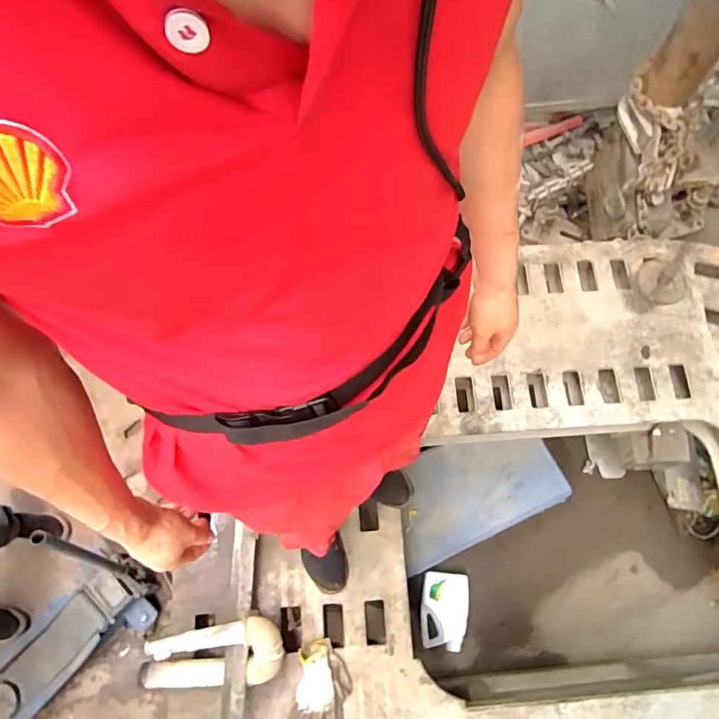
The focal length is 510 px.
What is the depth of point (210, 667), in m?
1.155
